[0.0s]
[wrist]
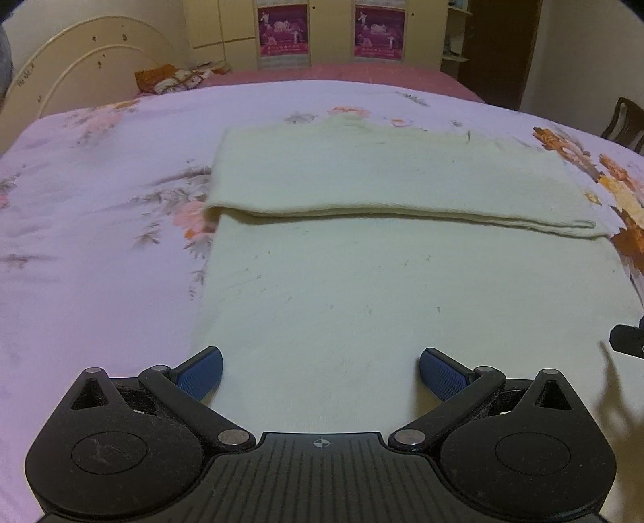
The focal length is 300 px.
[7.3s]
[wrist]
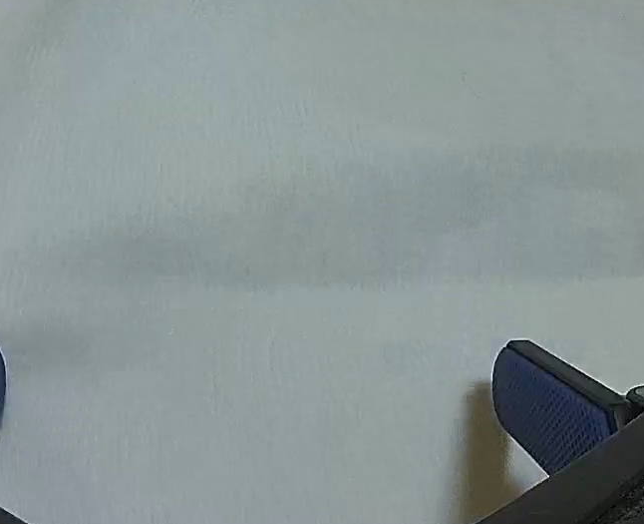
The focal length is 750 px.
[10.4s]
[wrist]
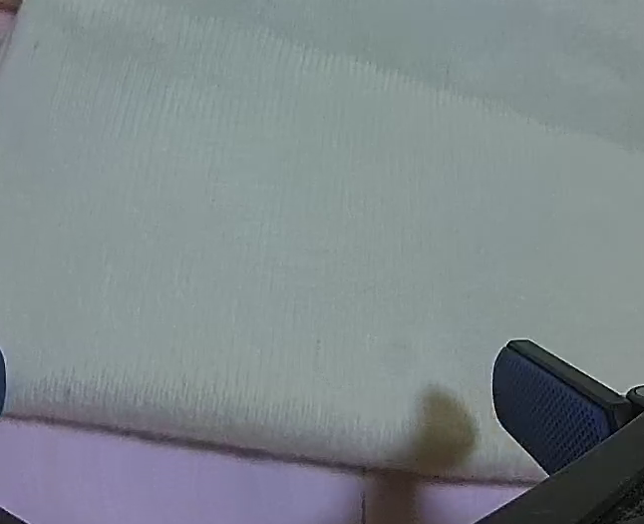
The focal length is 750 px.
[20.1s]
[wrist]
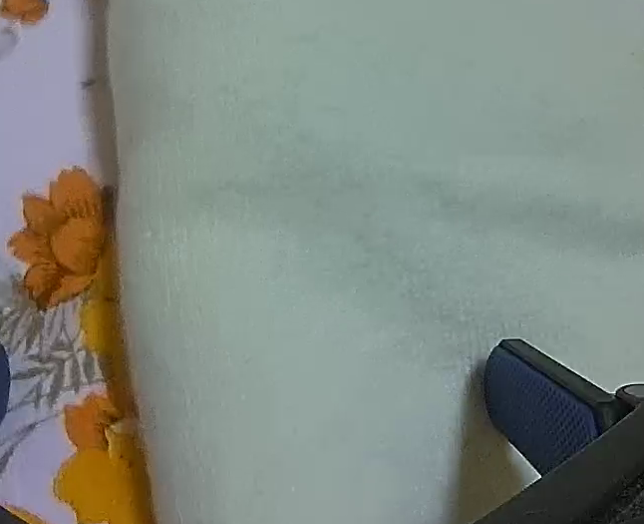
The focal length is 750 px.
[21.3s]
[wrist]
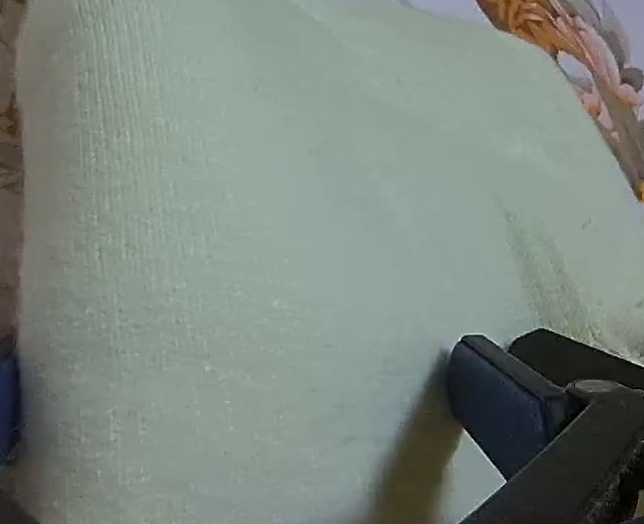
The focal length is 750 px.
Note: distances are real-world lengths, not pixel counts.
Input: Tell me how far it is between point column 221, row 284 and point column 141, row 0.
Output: The actual distance between point column 221, row 284 and point column 141, row 0 is close to 0.2 feet.
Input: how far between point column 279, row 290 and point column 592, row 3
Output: The direct distance between point column 279, row 290 and point column 592, row 3 works out to 1.3 feet.
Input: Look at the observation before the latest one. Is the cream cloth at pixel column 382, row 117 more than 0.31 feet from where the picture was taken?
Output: Yes
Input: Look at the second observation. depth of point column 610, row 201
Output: The estimated depth of point column 610, row 201 from the camera is 0.6 feet.
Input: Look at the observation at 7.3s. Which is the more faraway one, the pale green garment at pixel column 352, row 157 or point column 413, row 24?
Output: Between point column 413, row 24 and the pale green garment at pixel column 352, row 157, the one that lies farther from the camera is point column 413, row 24.
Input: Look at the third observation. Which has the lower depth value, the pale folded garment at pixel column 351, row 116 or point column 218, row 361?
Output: When the pale folded garment at pixel column 351, row 116 and point column 218, row 361 are compared by distance to the camera, the closer is point column 218, row 361.
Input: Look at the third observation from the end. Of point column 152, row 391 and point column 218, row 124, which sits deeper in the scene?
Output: Between point column 152, row 391 and point column 218, row 124, the more distant from the lens is point column 218, row 124.
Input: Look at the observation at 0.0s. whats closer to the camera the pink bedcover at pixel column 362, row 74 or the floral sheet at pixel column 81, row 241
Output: For the pink bedcover at pixel column 362, row 74 versus the floral sheet at pixel column 81, row 241, closer to the camera is the floral sheet.
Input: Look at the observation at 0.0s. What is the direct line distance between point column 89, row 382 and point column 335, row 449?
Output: Measured point to point, point column 89, row 382 and point column 335, row 449 are 0.3 feet apart.
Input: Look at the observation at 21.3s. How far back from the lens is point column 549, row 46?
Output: Point column 549, row 46 is at a depth of 1.2 feet.
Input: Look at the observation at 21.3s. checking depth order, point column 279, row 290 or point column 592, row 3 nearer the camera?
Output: Between point column 592, row 3 and point column 279, row 290, the nearer to the camera turns out to be point column 279, row 290.
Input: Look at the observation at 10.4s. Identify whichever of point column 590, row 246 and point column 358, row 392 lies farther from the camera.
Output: As for point column 590, row 246 and point column 358, row 392, the farther away is point column 590, row 246.
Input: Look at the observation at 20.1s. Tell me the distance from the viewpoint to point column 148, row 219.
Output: From where the picture was taken, point column 148, row 219 is about 0.5 feet away.
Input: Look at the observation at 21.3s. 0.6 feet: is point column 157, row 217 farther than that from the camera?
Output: No
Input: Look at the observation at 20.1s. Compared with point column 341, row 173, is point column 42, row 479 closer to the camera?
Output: Yes
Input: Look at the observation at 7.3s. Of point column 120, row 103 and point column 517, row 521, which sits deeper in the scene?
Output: As for point column 120, row 103 and point column 517, row 521, the farther away is point column 120, row 103.
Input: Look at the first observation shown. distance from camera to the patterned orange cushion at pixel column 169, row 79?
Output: Seen from the camera, the patterned orange cushion at pixel column 169, row 79 lies at a depth of 4.2 feet.
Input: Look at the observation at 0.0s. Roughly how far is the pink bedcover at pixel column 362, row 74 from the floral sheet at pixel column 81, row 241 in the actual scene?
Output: The vector from the pink bedcover at pixel column 362, row 74 to the floral sheet at pixel column 81, row 241 has a length of 5.4 feet.
